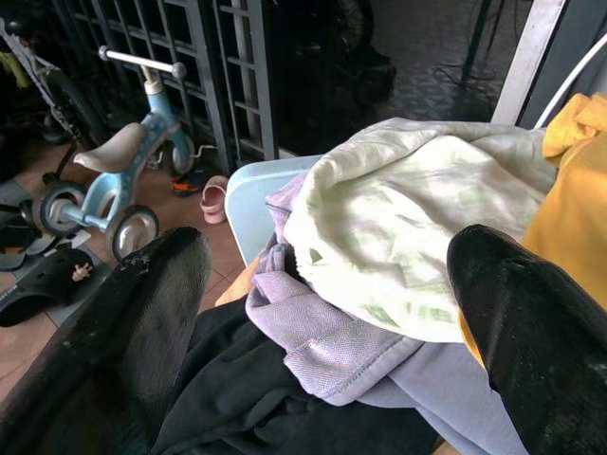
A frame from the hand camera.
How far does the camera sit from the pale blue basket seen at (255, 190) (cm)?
37.2 cm
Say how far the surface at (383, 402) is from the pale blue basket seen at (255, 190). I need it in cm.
23.3 cm
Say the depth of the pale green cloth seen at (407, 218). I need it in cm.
21.8 cm
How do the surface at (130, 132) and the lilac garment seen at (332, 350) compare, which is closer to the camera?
the lilac garment seen at (332, 350)
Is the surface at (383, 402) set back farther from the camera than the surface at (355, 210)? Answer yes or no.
no
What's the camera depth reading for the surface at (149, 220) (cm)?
103.1 cm
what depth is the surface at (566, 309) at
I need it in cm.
6.3 cm
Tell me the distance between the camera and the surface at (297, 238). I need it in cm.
23.9 cm
